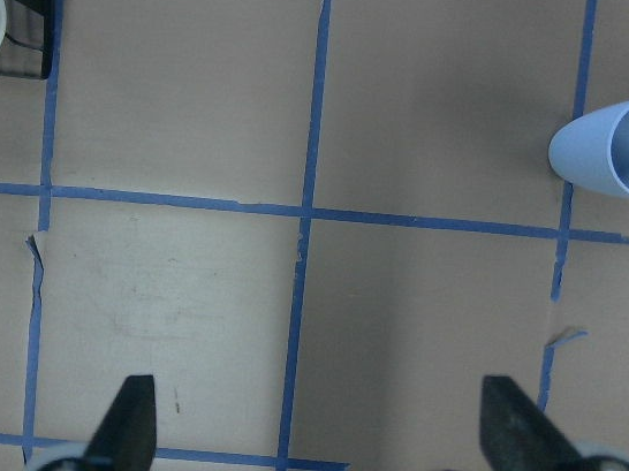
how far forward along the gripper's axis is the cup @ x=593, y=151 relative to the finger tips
259 millimeters
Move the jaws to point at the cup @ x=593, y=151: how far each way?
right 232 millimeters, then up 64 millimeters
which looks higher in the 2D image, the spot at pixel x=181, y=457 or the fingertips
the fingertips
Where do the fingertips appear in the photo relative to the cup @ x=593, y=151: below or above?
below
